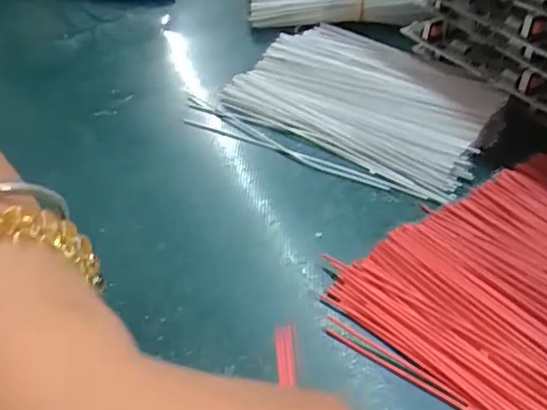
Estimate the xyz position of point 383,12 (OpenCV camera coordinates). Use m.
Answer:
(0.071, -0.125, 0.351)

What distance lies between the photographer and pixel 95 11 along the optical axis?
421mm

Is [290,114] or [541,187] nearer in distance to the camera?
[541,187]

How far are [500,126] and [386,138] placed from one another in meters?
0.060

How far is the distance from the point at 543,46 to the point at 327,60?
112mm

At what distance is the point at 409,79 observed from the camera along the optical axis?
0.985 feet

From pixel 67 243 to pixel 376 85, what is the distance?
0.193 meters

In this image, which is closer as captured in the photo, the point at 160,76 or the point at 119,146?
the point at 119,146

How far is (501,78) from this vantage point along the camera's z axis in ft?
0.943

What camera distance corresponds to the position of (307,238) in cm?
23.4

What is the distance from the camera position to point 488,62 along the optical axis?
11.88 inches

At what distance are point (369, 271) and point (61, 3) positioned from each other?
35.4cm

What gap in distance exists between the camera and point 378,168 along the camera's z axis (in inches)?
10.46

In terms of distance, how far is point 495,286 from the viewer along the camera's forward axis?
0.198m

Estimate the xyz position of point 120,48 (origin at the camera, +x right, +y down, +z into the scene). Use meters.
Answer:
(-0.103, -0.106, 0.364)

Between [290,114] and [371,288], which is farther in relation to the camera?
[290,114]

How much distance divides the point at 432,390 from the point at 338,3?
0.264m

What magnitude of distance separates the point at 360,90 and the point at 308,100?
1.15 inches

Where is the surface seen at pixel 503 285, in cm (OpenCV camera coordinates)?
(8.4, 2.9, 19.7)

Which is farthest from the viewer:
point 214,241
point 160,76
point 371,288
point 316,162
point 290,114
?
point 160,76

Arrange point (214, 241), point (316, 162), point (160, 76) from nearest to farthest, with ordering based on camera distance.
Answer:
point (214, 241) → point (316, 162) → point (160, 76)

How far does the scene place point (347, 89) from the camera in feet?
0.976

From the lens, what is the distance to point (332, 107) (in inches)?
11.51
